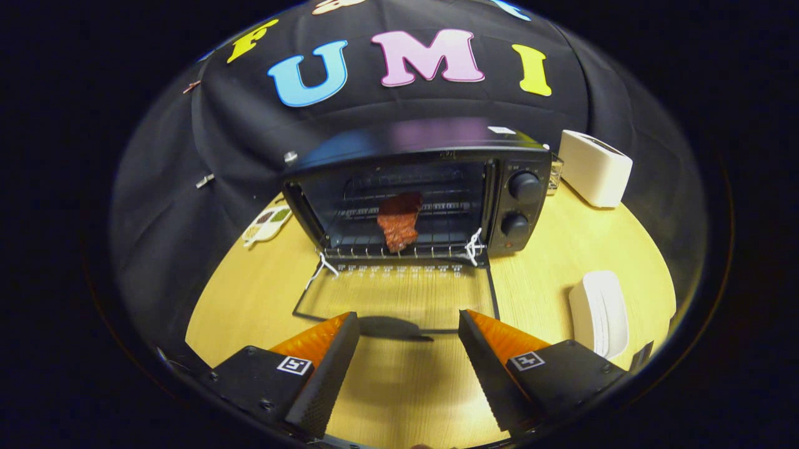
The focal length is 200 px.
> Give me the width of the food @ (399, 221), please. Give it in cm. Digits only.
5
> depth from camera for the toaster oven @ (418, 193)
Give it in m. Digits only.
0.33
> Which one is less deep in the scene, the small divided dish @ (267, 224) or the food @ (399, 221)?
food
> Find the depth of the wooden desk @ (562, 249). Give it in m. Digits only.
0.28
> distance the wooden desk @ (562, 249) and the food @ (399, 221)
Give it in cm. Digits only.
28
